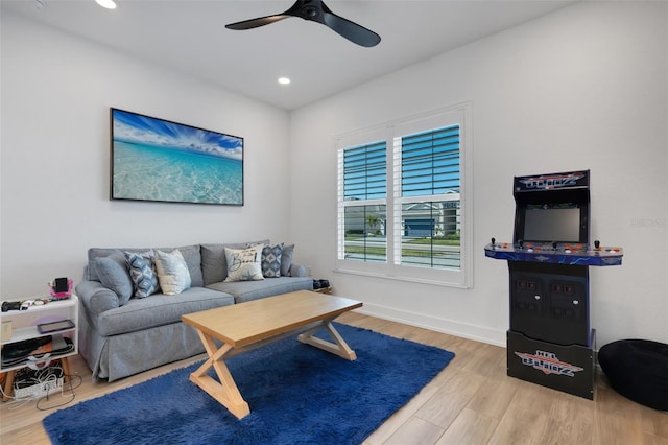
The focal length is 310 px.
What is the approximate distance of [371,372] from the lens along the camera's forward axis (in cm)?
228

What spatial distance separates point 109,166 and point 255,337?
2484mm

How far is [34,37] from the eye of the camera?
264cm

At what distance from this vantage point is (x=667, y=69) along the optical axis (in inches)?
83.8

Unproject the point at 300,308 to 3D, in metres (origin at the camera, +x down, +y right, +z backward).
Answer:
(0.65, -0.25, -2.32)

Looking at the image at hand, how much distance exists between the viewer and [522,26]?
2701 millimetres

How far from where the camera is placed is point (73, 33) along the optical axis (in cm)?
282

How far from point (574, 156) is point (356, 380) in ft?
7.94

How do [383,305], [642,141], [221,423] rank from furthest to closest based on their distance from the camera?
[383,305] > [642,141] > [221,423]

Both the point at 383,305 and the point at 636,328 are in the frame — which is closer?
the point at 636,328

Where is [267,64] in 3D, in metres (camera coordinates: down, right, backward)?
(-1.72, -0.72, -3.36)

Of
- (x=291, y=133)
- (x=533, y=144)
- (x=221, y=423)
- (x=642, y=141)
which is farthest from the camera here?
(x=291, y=133)

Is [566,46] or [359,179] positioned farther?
[359,179]

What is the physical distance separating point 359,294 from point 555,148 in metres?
2.55

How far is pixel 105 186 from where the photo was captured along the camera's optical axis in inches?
119

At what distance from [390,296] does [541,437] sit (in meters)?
2.06

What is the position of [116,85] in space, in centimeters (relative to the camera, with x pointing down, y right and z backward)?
(-137, -217, -309)

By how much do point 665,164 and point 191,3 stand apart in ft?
12.0

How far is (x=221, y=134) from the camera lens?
3.89 meters

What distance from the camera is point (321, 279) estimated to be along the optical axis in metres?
4.33

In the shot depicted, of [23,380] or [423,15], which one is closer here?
[23,380]

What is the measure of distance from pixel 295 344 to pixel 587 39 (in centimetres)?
347

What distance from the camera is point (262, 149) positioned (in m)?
4.39
